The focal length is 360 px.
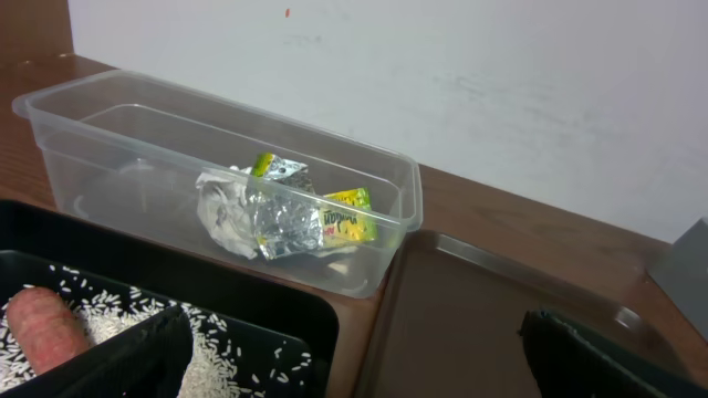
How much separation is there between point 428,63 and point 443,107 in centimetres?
7.3

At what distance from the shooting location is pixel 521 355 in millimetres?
323

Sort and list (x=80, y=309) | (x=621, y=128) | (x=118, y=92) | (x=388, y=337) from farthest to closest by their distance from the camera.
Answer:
(x=621, y=128), (x=118, y=92), (x=388, y=337), (x=80, y=309)

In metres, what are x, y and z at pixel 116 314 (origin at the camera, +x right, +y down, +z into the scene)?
(-0.168, 0.080, 0.248)

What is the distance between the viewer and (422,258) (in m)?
0.403

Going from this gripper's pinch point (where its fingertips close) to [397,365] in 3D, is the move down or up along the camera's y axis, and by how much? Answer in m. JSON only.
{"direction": "down", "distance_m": 0.095}

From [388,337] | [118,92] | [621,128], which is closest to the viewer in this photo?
[388,337]

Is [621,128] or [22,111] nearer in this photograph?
[22,111]

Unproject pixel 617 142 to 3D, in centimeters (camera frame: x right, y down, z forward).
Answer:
(41.4, -9.2, 56.5)

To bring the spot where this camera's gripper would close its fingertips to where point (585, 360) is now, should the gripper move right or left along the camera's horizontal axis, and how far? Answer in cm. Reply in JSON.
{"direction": "right", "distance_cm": 4.7}

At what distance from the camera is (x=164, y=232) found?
0.314 metres

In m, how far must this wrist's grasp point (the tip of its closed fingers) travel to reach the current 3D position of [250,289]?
0.188

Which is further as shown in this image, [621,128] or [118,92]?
[621,128]

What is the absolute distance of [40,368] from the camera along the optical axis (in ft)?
0.641

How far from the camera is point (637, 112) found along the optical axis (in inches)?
21.24

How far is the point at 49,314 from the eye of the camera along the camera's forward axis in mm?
209

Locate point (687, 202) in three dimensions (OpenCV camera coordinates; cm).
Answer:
(55.5, 0.5, 59.8)

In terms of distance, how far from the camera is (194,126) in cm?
38.5

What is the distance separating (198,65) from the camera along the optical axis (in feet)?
1.965

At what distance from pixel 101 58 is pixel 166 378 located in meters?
0.723

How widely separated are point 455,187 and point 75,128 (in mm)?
490

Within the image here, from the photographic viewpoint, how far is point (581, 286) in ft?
1.462

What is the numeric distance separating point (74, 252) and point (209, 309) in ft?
0.353

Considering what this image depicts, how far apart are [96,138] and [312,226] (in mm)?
170

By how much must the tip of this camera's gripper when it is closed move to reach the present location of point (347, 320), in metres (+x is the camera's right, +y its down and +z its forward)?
(-0.007, 0.069, 0.211)

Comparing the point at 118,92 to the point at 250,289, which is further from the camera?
the point at 118,92

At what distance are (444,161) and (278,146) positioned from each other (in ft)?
1.093
